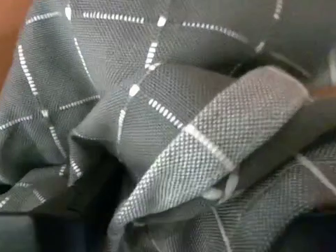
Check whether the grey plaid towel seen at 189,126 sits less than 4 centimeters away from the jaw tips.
No.
